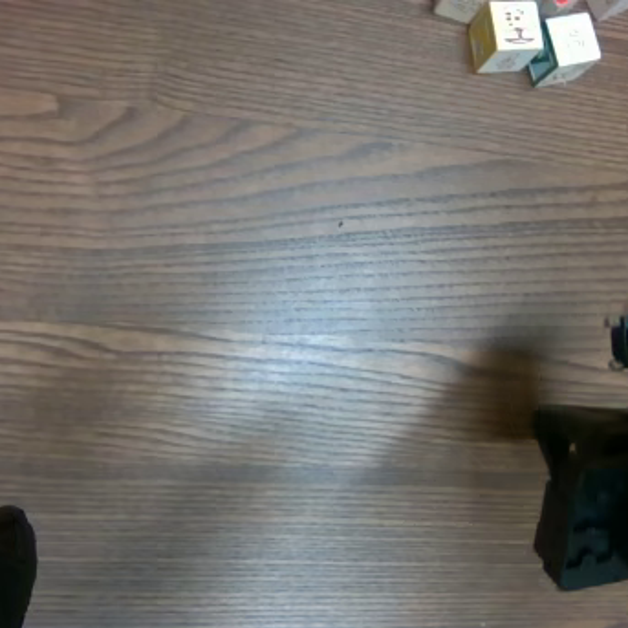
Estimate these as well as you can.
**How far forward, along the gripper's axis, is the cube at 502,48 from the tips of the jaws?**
Around 30.9 cm.

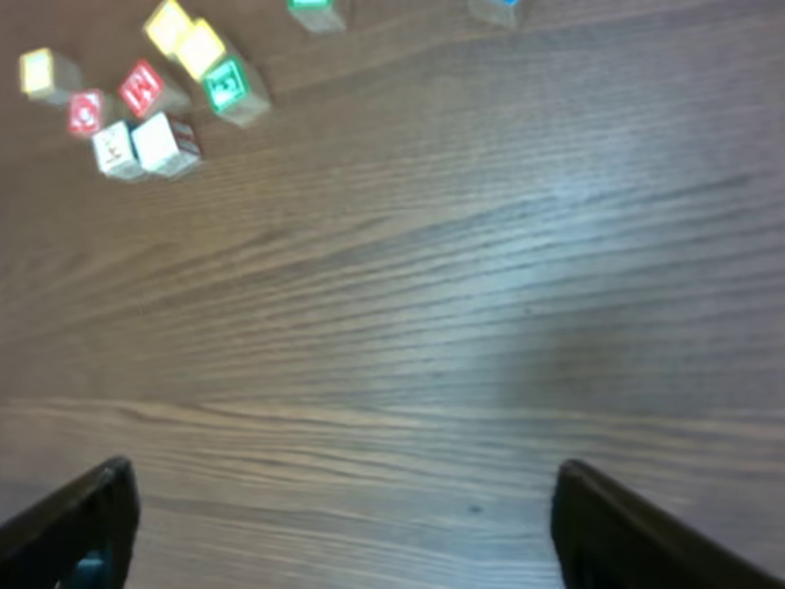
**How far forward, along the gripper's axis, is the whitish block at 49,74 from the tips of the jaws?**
Around 36.1 cm.

